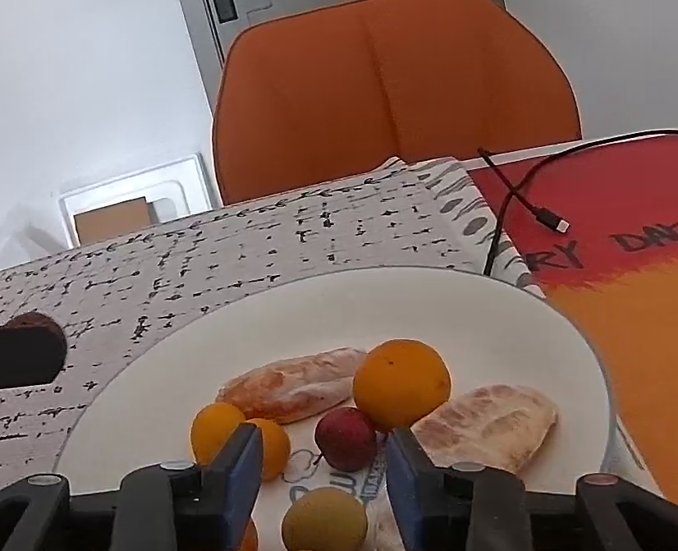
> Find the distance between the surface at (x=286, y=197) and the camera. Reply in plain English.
Roughly 54.0cm.
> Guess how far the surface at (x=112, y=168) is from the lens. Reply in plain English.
Roughly 173.3cm.
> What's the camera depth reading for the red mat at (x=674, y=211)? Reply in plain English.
I'd estimate 37.8cm.
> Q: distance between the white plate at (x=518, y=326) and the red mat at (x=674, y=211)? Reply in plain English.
Best guess: 22.0cm.
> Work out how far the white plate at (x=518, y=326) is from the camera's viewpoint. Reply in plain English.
The depth is 24.1cm.
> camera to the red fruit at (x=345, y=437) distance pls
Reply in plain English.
Depth: 21.8cm.
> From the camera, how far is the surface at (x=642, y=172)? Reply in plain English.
Around 44.5cm.
